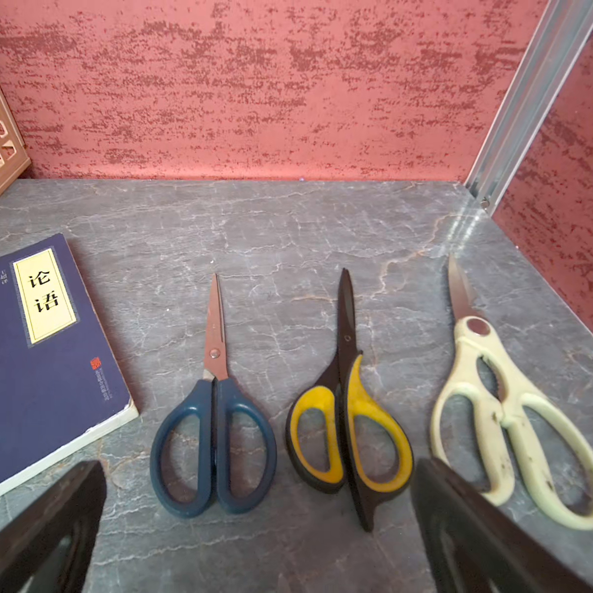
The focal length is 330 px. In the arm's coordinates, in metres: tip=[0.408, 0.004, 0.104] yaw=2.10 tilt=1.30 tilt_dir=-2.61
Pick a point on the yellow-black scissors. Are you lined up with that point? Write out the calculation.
Yellow-black scissors: pixel (336, 396)
Spot straight below the gripper: (257, 563)
Error right in the picture ≈ 0.049 m
Error up in the picture ≈ 0.078 m
Picture right, in the arm's axes = (cos(yaw), sin(yaw)) = (cos(2.10), sin(2.10)) = (-0.505, 0.863)
Picture up, in the arm's axes = (-sin(yaw), cos(yaw)) = (-0.863, -0.505)
Move = error right · picture right + error up · picture up = 0.049 · (-0.505, 0.863) + 0.078 · (-0.863, -0.505) = (-0.092, 0.003) m
Goal = tip + move = (0.408, 0.004) + (-0.092, 0.003) = (0.316, 0.007) m
Length of the move = √((-0.092)² + 0.003²) = 0.092 m
Lined up (within 0.02 m)? 0.092 ≥ 0.02, so no
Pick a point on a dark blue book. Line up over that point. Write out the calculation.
Dark blue book: pixel (0, 388)
Spot straight below the gripper: (257, 563)
Error right in the picture ≈ -0.158 m
Error up in the picture ≈ 0.078 m
Picture right, in the arm's axes = (cos(yaw), sin(yaw)) = (cos(2.10), sin(2.10)) = (-0.505, 0.863)
Picture up, in the arm's axes = (-sin(yaw), cos(yaw)) = (-0.863, -0.505)
Move = error right · picture right + error up · picture up = -0.158 · (-0.505, 0.863) + 0.078 · (-0.863, -0.505) = (0.012, -0.176) m
Goal = tip + move = (0.408, 0.004) + (0.012, -0.176) = (0.420, -0.172) m
Length of the move = √(0.012² + (-0.176)²) = 0.176 m
Lined up already (within 0.02 m)? 0.176 ≥ 0.02, so no
